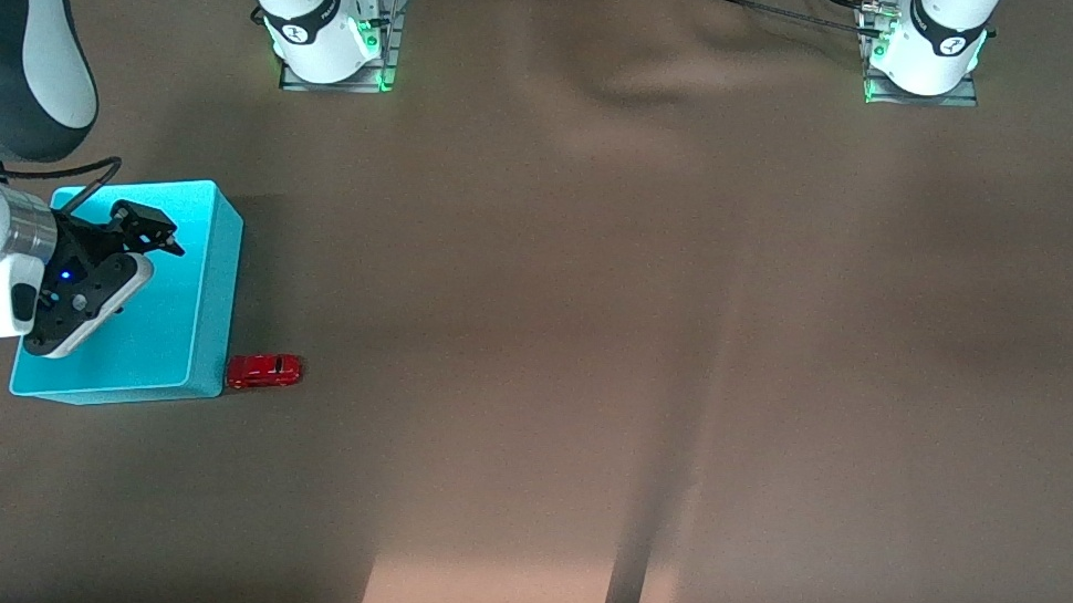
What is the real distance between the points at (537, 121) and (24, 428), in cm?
91.0
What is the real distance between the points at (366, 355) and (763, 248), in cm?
64.3
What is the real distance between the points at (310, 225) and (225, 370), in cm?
26.6
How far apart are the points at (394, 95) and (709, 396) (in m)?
0.743
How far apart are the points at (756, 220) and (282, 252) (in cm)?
76.4
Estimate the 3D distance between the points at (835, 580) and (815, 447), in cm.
18.4
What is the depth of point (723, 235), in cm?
116.1
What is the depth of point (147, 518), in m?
1.021
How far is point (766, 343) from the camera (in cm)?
110.4
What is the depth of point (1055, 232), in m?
1.163
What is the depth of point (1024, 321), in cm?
111.7
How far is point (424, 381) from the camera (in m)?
1.086
